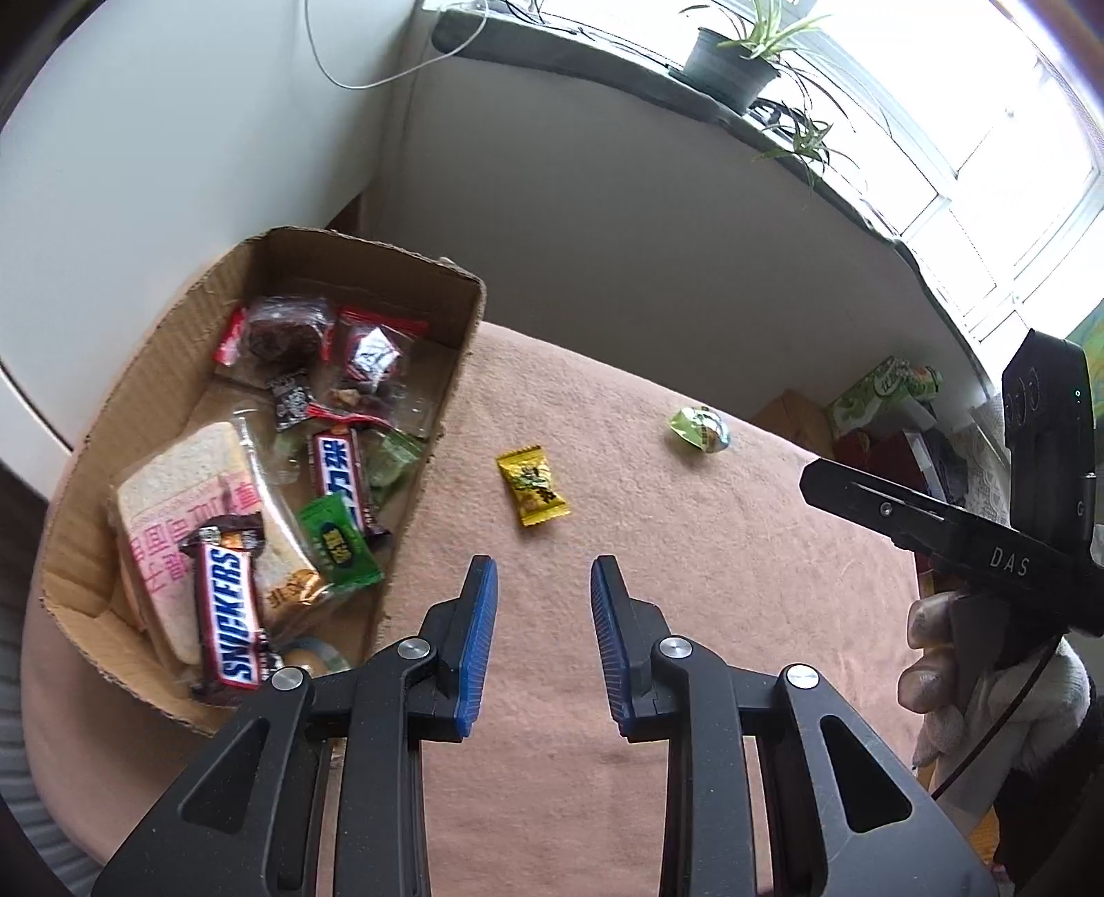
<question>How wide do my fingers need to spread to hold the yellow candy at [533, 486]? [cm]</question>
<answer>That'd be about 2.6 centimetres.</answer>
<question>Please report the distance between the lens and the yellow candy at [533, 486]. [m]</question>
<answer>Roughly 0.244 metres from the viewpoint.</answer>
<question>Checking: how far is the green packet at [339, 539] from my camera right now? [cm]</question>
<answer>About 17.3 centimetres from the camera.</answer>
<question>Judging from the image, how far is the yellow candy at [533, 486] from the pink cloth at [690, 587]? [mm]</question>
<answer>Somewhere around 124 millimetres.</answer>
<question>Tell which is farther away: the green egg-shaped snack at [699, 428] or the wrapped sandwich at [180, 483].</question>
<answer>The more distant is the green egg-shaped snack.</answer>
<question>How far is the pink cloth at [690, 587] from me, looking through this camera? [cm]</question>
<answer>Around 25.9 centimetres.</answer>
